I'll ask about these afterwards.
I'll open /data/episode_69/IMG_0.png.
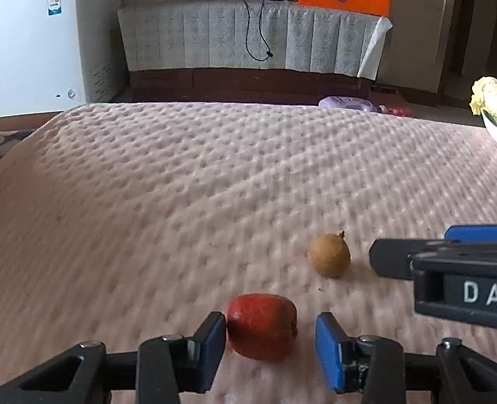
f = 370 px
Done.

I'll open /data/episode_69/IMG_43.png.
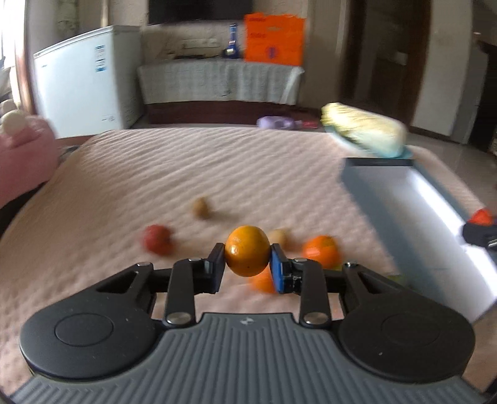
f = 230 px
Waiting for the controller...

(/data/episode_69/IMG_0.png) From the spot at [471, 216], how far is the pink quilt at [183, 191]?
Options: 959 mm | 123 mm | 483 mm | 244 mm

244 mm

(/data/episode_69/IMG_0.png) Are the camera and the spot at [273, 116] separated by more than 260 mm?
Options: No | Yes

Yes

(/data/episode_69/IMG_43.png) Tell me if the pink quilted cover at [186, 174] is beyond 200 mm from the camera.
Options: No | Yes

Yes

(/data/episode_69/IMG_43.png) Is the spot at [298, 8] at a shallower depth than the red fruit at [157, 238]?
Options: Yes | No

No

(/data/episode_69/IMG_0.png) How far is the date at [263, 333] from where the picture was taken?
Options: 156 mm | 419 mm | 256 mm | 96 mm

156 mm

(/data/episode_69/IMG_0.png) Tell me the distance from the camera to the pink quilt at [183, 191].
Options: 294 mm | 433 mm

294 mm

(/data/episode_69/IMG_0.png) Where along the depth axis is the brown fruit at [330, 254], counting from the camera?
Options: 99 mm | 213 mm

213 mm

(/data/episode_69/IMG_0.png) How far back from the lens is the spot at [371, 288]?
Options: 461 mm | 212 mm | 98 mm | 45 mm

212 mm

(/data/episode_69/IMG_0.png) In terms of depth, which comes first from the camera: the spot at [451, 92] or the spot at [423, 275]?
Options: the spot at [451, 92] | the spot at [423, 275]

the spot at [423, 275]

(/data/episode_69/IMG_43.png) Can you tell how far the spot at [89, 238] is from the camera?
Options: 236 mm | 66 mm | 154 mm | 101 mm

236 mm

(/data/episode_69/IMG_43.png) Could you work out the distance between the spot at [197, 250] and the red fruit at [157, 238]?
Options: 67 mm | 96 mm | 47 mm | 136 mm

47 mm

